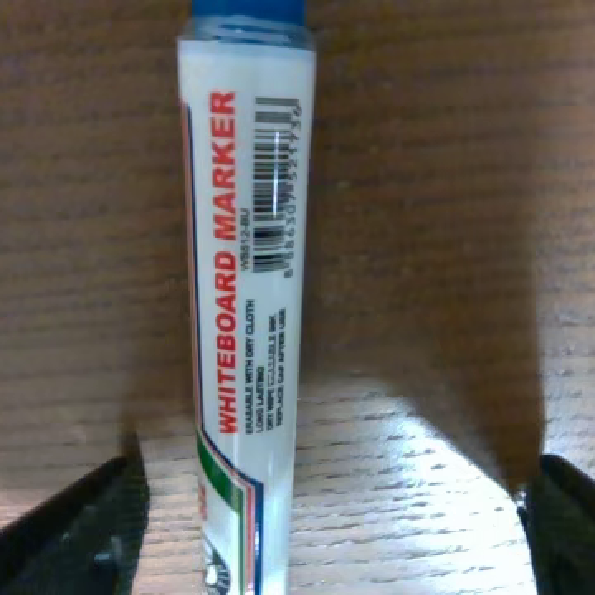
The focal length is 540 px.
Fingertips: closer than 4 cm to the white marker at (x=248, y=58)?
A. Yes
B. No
B
